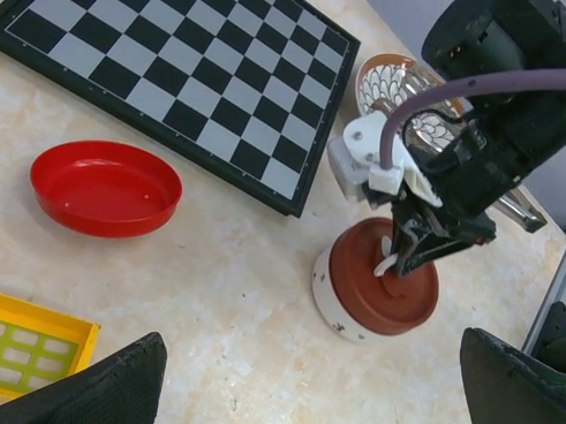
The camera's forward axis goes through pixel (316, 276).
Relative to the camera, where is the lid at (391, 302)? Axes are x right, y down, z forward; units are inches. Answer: 2.7, 0.9, 18.0
